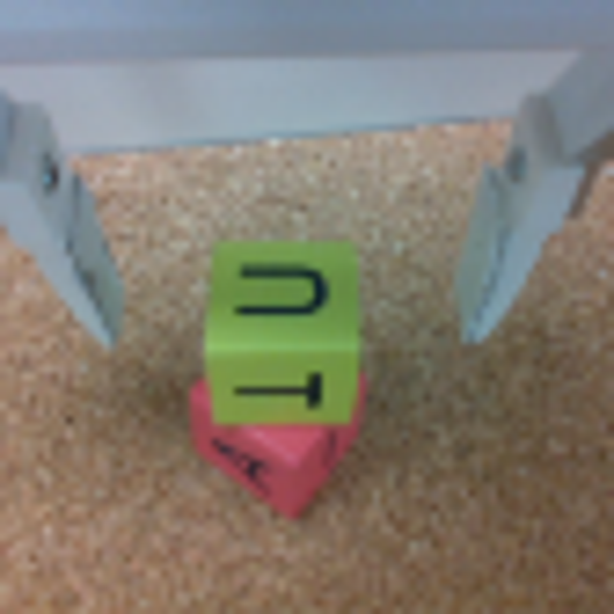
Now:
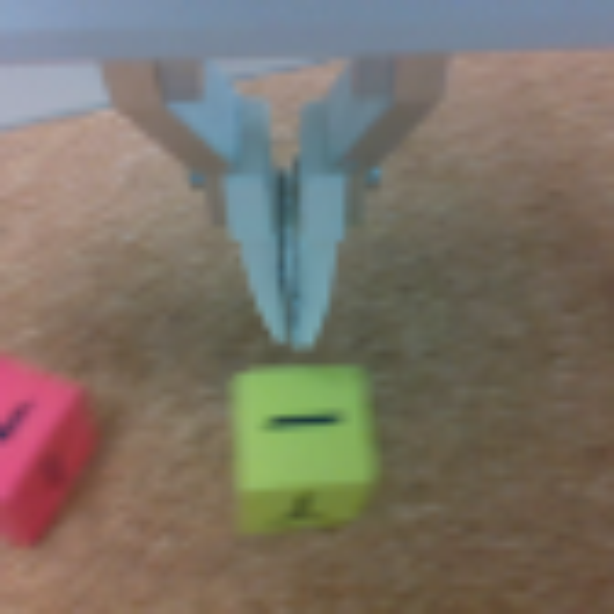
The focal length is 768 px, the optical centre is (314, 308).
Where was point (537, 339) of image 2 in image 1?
out of view
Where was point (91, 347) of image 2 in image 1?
hidden
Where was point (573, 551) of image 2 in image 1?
out of view
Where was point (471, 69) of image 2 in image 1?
out of view
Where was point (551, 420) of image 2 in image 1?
out of view
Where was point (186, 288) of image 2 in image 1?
[452, 305]
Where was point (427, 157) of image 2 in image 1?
out of view
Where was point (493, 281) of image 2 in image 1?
out of view
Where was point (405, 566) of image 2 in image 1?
out of view
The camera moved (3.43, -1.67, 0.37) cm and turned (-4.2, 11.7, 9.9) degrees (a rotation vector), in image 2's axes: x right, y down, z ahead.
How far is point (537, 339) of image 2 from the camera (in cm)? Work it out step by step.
Same point in image 1: out of view, so can't triangulate
Depth by eye ≈ 26.2 cm
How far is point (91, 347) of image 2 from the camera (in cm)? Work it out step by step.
Same point in image 1: hidden, so can't triangulate
Depth by eye ≈ 24.5 cm
